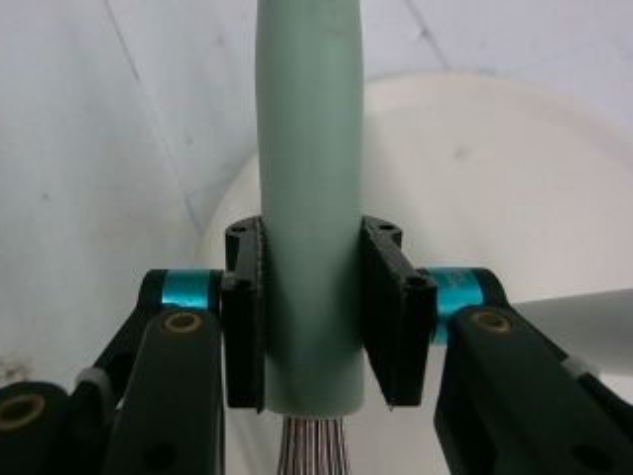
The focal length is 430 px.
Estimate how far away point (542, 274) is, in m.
0.154
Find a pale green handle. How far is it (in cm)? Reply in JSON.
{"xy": [309, 78], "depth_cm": 8.4}
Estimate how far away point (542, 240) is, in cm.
15.8
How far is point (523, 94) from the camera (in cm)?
17.4
